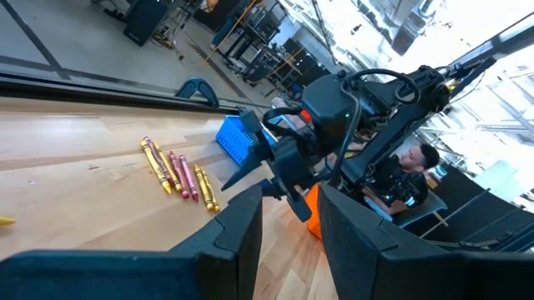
With the gripper as reference, the red crayon seen at (177, 167) sits to the left.
Measured left/right from the fingertips, the yellow crayon seen at (145, 146) sits 18 cm to the left.
Projected onto the approach axis, the distance from the fingertips to the yellow crayon seen at (145, 146) comes to 26 cm.
Looking down the gripper's axis, the fingertips are behind the red crayon seen at (177, 167) by 27 cm.
